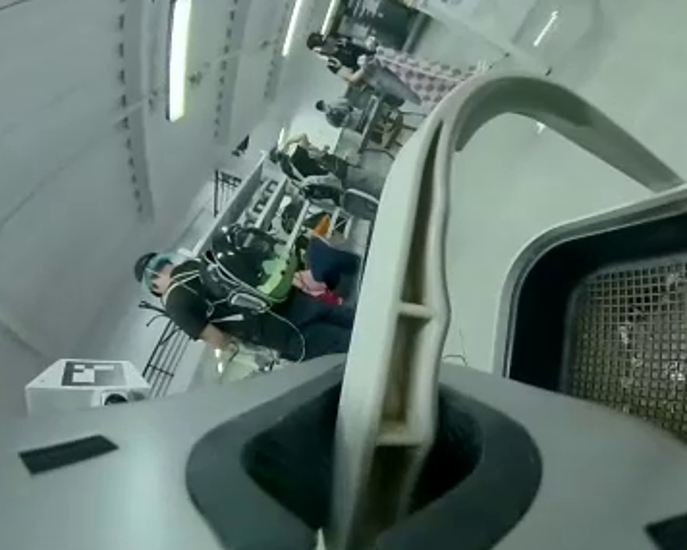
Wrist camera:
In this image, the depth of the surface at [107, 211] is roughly 2.78 metres.
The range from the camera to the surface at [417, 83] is 2.25 metres.
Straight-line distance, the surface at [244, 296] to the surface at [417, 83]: 2.34 metres.
